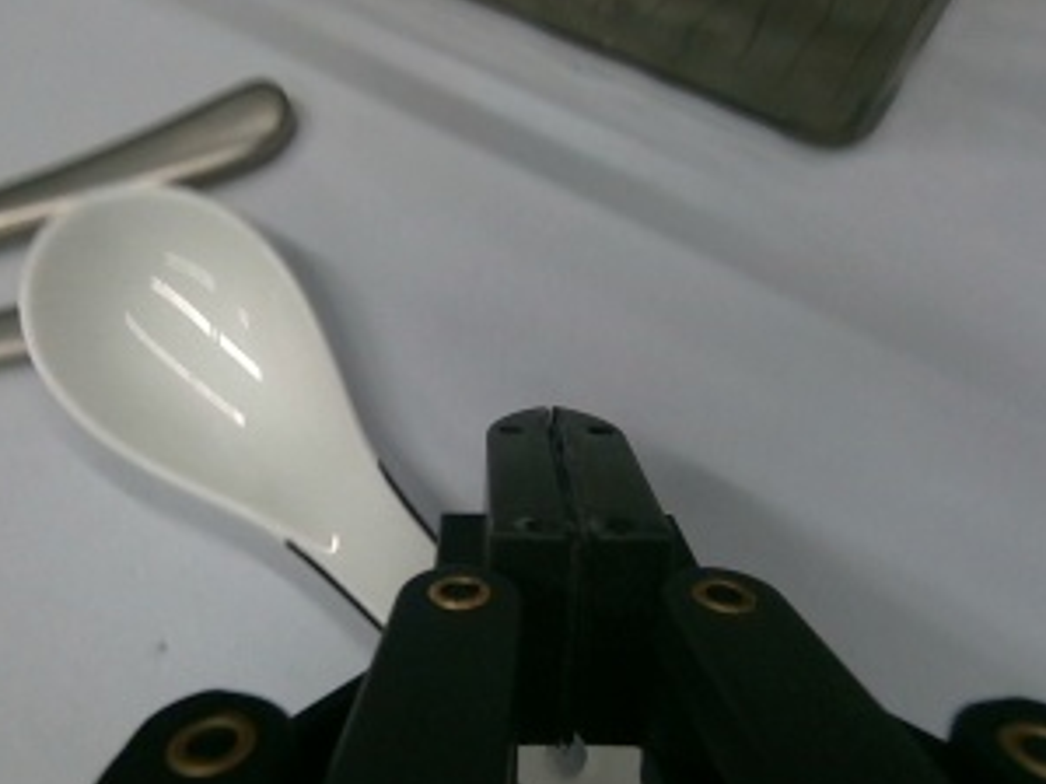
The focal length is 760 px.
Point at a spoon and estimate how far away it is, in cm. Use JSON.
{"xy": [180, 355], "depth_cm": 13.1}
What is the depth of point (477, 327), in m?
0.136
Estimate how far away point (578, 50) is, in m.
0.155
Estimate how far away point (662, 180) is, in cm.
14.3
